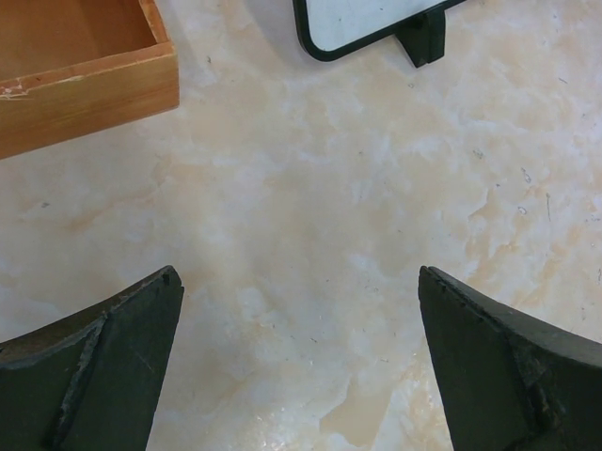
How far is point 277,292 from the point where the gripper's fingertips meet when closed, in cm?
6.5

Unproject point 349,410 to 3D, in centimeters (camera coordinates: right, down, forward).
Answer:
(2.5, 9.5, 20.7)

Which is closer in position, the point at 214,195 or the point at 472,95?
the point at 214,195

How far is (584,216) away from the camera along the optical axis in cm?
27.5

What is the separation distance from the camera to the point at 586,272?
26.4 cm

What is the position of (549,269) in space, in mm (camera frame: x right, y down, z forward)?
(158, 28, 257)

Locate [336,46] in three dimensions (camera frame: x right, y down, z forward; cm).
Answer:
(2.0, -10.0, 22.7)

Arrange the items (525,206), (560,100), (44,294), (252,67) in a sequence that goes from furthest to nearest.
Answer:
(560,100), (525,206), (252,67), (44,294)

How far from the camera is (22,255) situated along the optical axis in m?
0.186

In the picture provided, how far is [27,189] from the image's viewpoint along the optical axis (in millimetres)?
193

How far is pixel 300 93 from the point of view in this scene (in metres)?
0.242

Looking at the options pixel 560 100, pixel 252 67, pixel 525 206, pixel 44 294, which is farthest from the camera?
pixel 560 100

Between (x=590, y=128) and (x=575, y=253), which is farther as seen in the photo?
(x=590, y=128)

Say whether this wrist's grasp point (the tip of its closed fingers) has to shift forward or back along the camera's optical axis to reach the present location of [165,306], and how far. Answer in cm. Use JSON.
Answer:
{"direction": "back", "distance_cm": 1.9}

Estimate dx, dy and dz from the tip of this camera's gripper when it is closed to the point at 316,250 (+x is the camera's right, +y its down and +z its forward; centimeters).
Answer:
(0.9, -0.6, 7.3)

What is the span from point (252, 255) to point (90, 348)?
0.131 meters

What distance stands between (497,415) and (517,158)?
22.5cm

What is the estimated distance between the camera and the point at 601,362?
66mm

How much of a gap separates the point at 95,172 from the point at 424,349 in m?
0.198

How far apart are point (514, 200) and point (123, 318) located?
24.8cm

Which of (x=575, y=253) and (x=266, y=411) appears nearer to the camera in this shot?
(x=266, y=411)

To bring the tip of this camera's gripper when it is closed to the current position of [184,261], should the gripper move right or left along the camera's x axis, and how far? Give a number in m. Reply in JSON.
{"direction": "left", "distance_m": 0.058}

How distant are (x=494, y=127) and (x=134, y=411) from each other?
0.877 ft

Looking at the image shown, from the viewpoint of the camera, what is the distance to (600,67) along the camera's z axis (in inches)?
12.32

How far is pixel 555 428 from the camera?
0.071 m

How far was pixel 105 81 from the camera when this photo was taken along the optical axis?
0.172 metres

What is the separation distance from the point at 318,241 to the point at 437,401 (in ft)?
0.355
